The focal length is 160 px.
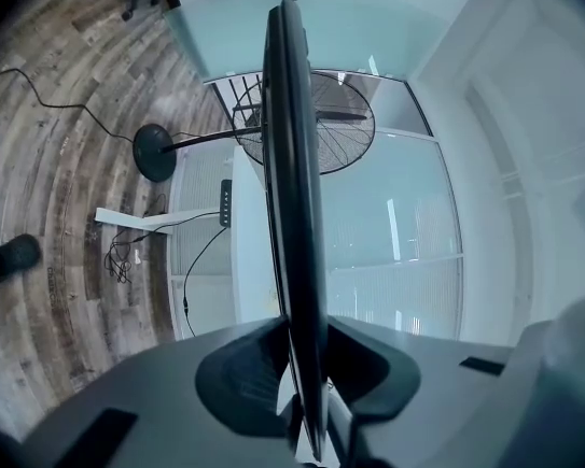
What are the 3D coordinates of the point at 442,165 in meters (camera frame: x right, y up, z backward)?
(1.286, 0.609, -1.026)

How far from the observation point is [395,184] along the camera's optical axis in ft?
3.33

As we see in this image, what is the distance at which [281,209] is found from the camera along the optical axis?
0.07 metres

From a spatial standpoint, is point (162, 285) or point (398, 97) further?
point (398, 97)

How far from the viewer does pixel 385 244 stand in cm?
96.5

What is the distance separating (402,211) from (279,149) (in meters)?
1.21

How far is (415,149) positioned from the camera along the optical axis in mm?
1049

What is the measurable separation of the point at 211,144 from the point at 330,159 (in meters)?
0.99

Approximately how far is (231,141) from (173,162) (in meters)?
0.47

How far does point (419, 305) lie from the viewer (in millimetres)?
906

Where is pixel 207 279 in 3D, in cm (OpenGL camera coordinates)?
(-56.7, -29.8, -99.8)

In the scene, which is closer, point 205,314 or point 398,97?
point 205,314

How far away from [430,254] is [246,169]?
128.1cm

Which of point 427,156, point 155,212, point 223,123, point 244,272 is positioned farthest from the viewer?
point 223,123

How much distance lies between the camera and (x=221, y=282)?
99.2 centimetres

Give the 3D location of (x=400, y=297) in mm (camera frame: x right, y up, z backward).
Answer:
(720, -429, -919)

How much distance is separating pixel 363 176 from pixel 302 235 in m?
1.15

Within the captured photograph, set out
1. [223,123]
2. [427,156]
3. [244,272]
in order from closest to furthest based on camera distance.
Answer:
[244,272], [427,156], [223,123]

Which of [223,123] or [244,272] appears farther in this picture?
[223,123]

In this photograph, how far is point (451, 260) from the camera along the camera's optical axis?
932mm

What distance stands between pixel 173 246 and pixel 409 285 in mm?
1674

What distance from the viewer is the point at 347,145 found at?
2.377 feet

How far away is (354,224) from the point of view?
0.99 metres
